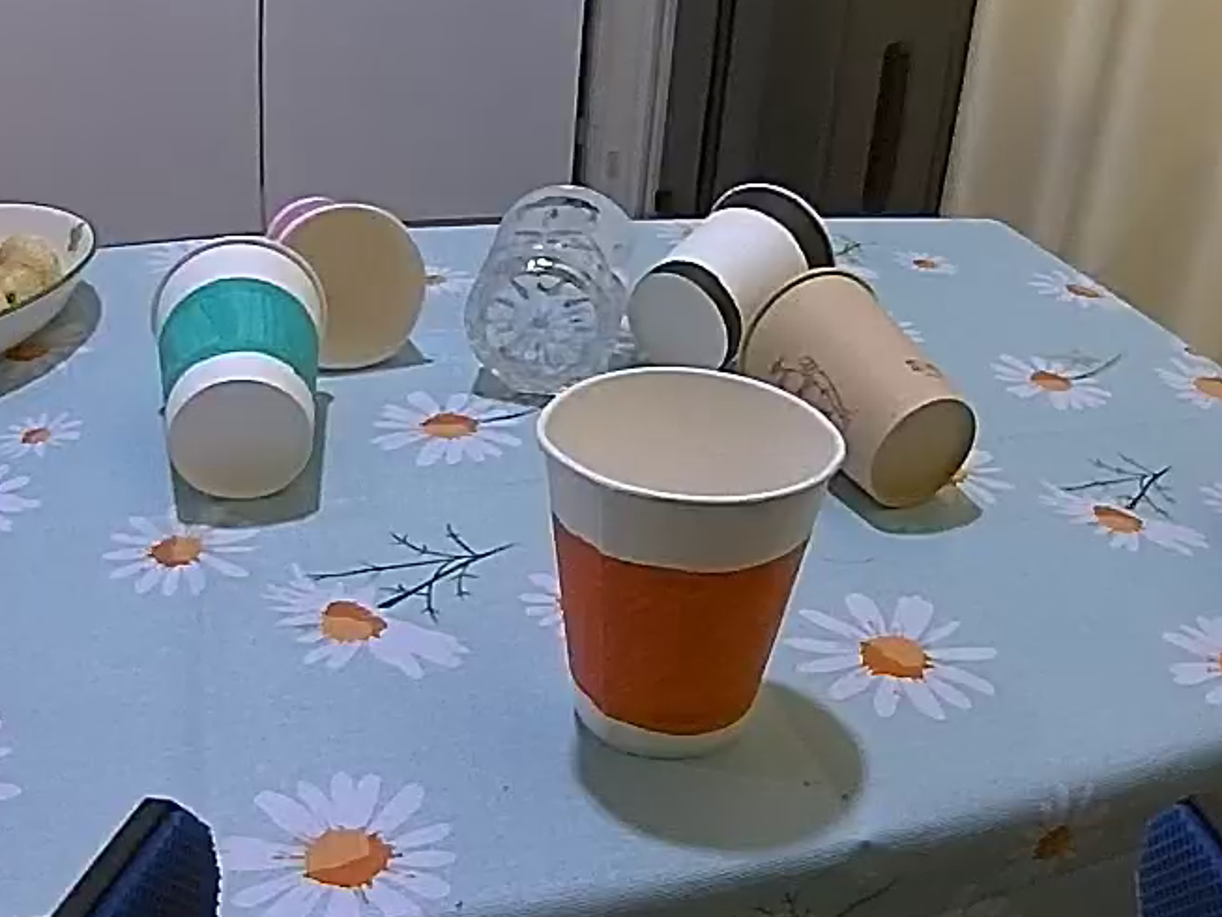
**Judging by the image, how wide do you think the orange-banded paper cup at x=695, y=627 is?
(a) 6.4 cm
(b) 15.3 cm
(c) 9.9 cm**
(a) 6.4 cm

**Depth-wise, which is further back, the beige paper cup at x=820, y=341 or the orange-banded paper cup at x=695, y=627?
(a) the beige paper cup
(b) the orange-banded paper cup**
(a) the beige paper cup

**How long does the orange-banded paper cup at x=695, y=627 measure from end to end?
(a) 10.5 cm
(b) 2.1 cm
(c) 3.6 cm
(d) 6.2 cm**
(a) 10.5 cm

